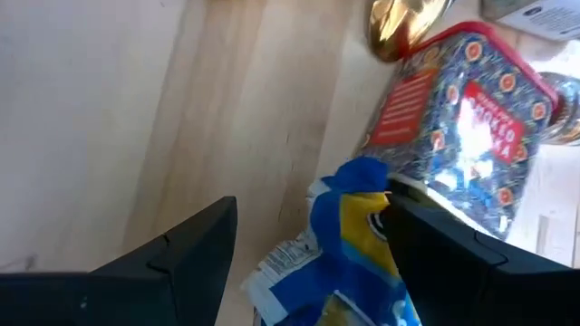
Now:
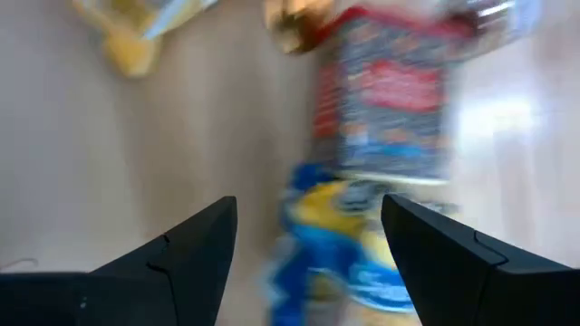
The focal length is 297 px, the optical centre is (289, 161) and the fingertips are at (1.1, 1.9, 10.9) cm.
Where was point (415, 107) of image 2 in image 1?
[498, 151]
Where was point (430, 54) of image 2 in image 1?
[526, 104]
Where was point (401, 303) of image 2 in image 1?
out of view
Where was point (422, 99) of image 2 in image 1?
[506, 146]
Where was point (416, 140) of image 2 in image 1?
[490, 186]
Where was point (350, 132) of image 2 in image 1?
[434, 141]
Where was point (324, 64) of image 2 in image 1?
[408, 76]
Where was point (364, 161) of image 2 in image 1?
[436, 180]
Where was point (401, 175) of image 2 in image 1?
[466, 216]
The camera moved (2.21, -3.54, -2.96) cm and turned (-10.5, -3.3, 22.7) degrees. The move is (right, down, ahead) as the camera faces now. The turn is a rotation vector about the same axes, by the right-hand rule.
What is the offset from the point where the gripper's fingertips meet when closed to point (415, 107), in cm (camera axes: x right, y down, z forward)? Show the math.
Same point in image 1: (498, 151)
Lens distortion: small
Corrected for the turn = (498, 151) rotated by (10.5, 3.3, -22.7) degrees = (502, 3)
Disparity in y = 3 - 107 = -104 px
Pixels from centre = 3 - 161 = -158 px
Depth = (focal length * move down - pixels from centre * move ahead) / disparity = (297 * (-3.54) - (-158) * (-2.96)) / (-104) = (-1051.38 - 467.68) / (-104) = -1519.06 / (-104) = 14.6 cm
Right of the camera = (x - centre x) * depth / focal length = (415 - 289) * 14.6 / 297 = 6.2 cm
Down from the camera = (y - centre y) * depth / focal length = (107 - 161) * 14.6 / 297 = -2.7 cm
Offset = (right, down, depth) - fingertips = (6.2, -2.7, 14.6) - (1.1, 1.9, 10.9) = (5.1, -4.6, 3.7) cm
Is that point where the fingertips would close? no
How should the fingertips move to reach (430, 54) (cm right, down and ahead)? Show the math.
Same point in image 1: (526, 104)
Lens distortion: small
Corrected for the turn = (526, 104) rotated by (10.5, 3.3, -22.7) degrees = (519, -64)
Disparity in y = -64 - 54 = -118 px
Pixels from centre = -64 - 161 = -225 px
Depth = (focal length * move down - pixels from centre * move ahead) / disparity = (297 * (-3.54) - (-225) * (-2.96)) / (-118) = (-1051.38 - 666) / (-118) = -1717.38 / (-118) = 14.6 cm
Right of the camera ~ 7.1 cm
Down from the camera ~ -5.3 cm
Offset = (right, down, depth) - fingertips = (7.1, -5.3, 14.6) - (1.1, 1.9, 10.9) = (6.0, -7.2, 3.7) cm
Is that point where the fingertips would close? no
